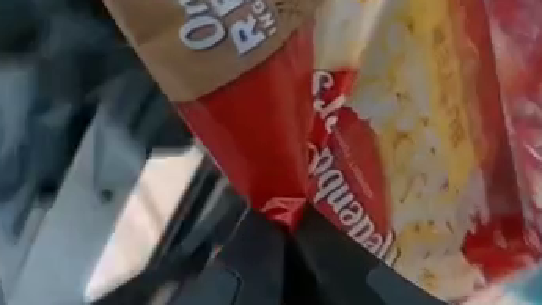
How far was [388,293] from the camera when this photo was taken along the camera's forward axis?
0.068m

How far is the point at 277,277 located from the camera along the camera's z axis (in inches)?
2.80

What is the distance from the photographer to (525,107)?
0.320 m

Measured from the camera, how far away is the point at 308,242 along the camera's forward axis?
8.4 cm

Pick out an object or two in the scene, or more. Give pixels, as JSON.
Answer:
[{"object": "popcorn bag", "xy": [368, 79]}]

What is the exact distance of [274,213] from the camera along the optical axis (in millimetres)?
94

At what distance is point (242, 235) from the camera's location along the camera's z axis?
0.086m
